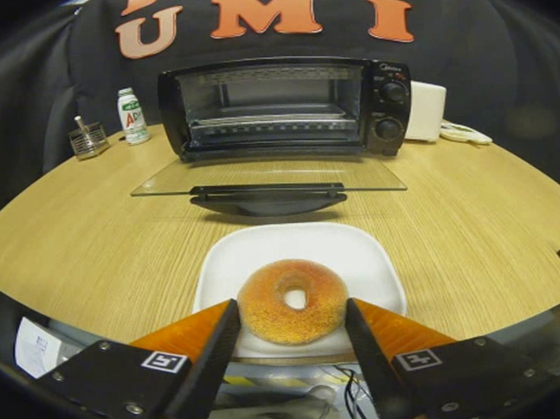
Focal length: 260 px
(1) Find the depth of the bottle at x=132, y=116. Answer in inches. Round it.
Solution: roughly 22 inches
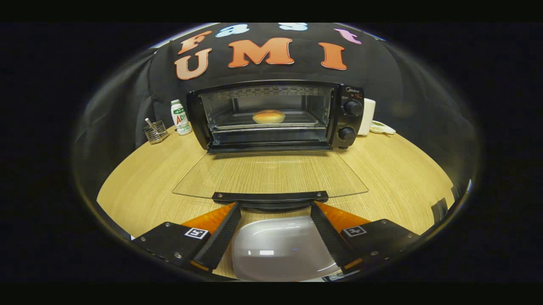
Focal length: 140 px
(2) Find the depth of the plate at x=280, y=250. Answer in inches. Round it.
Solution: roughly 5 inches
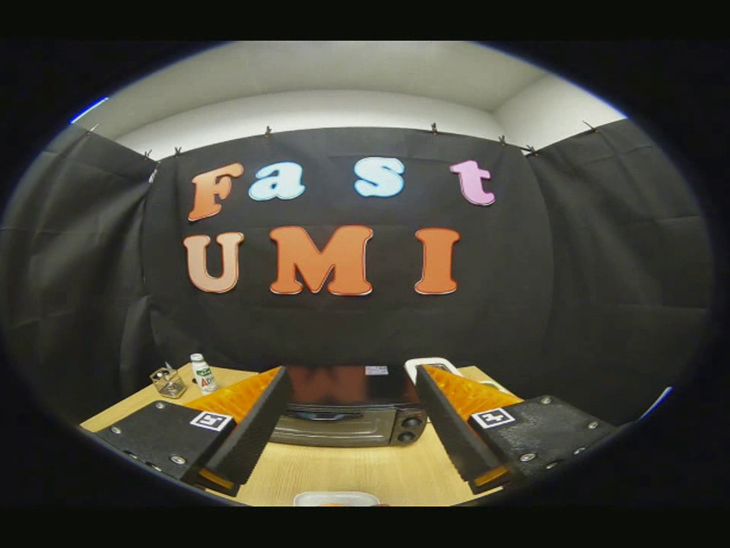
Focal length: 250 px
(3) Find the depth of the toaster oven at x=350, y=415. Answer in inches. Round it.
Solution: roughly 15 inches
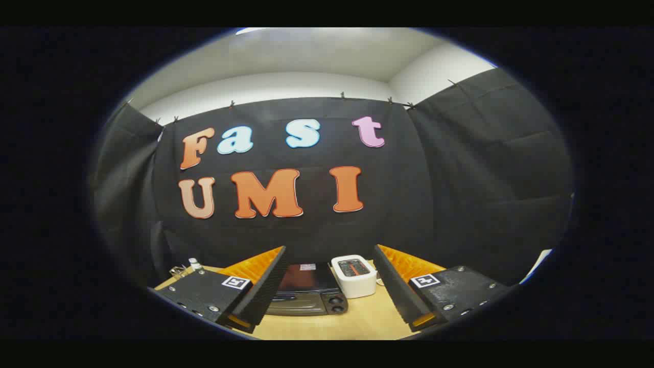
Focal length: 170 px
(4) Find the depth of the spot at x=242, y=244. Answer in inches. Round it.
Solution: roughly 33 inches
